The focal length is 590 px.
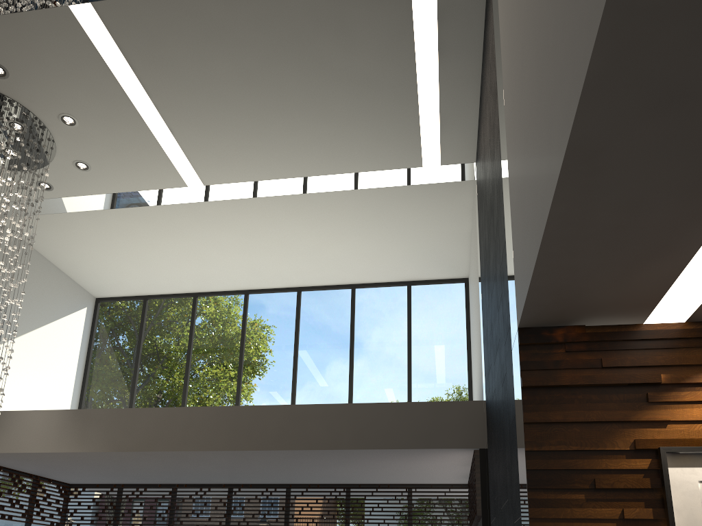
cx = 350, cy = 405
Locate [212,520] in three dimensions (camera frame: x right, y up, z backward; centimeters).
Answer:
(-197, -166, -844)

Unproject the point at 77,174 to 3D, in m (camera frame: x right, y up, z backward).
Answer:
(-3.17, 2.67, -6.85)

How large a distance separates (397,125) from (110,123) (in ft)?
9.64

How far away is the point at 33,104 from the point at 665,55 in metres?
6.22

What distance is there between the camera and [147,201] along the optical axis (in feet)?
23.9

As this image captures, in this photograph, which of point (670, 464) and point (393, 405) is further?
point (393, 405)

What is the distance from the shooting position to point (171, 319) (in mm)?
9590

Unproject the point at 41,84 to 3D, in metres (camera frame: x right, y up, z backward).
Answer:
(-2.93, 3.03, -5.59)

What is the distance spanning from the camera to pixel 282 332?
921 cm

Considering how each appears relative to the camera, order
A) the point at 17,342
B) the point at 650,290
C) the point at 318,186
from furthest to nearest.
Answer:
the point at 17,342, the point at 318,186, the point at 650,290

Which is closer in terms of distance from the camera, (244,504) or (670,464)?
(670,464)

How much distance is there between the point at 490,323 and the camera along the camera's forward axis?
4.91 metres

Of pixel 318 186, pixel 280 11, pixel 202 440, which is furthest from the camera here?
pixel 318 186

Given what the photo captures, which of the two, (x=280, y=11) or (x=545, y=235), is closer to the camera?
(x=545, y=235)

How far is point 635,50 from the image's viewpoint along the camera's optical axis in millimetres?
1469

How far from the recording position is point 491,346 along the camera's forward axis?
4.89m

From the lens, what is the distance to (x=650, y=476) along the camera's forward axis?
2.78 m

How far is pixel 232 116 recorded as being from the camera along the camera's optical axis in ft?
19.4

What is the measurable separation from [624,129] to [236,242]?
7.01m

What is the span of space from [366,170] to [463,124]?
1.21 metres

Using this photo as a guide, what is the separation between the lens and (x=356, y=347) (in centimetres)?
893

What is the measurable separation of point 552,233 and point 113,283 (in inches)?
338

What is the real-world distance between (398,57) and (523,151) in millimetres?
3126
